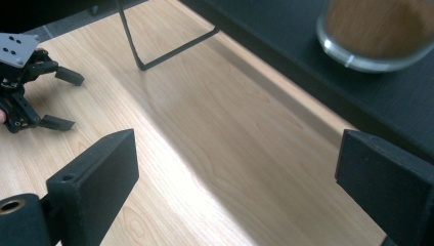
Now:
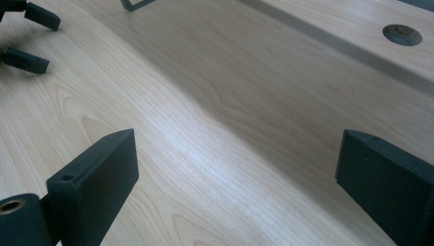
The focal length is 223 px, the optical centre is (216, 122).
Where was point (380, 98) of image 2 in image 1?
hidden
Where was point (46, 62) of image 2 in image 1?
[72, 123]
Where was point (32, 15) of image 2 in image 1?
[61, 76]
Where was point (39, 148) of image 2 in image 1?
hidden
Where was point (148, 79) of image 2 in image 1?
[156, 144]
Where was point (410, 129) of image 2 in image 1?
[359, 211]
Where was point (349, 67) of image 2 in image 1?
[321, 147]
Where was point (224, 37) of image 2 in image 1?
[221, 107]
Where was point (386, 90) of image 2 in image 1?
hidden
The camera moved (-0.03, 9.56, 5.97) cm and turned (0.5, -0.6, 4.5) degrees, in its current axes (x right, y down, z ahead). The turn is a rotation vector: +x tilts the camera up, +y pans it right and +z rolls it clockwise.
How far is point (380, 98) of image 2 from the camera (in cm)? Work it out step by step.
Same point in image 1: hidden, so can't triangulate
Depth by eye ≈ 24.6 cm
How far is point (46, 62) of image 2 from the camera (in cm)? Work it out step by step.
Same point in image 1: (72, 123)
Lens distortion: small
Without the rotation = (72, 123) rotated by (-0.5, 0.6, -4.5) degrees = (76, 136)
Disparity in y = 136 − 62 = 74 px
Pixels from centre = 136 − 122 = 14 px
Depth = (focal length × move down − pixels from centre × move ahead) / disparity = (223 × 9.56 − 14 × 5.97) / 74 = (2131.88 − 83.58) / 74 = 2048.3 / 74 = 27.7 cm
